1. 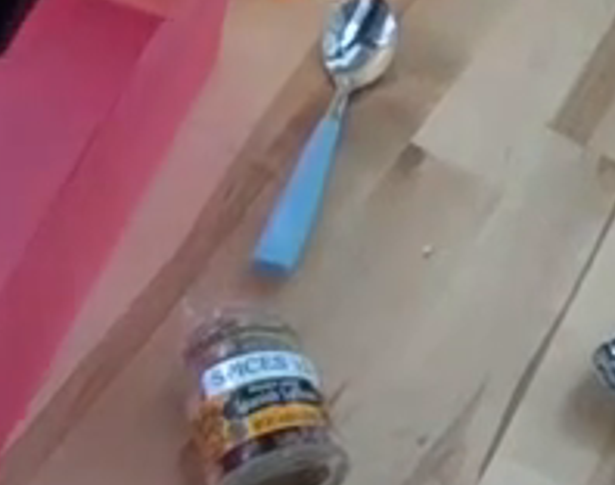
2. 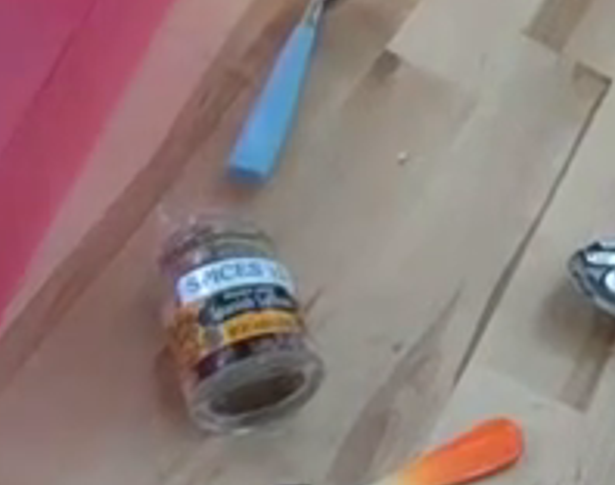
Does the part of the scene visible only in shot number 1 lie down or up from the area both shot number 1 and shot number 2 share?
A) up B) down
A)
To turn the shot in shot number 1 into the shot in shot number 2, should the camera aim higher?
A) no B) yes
A)
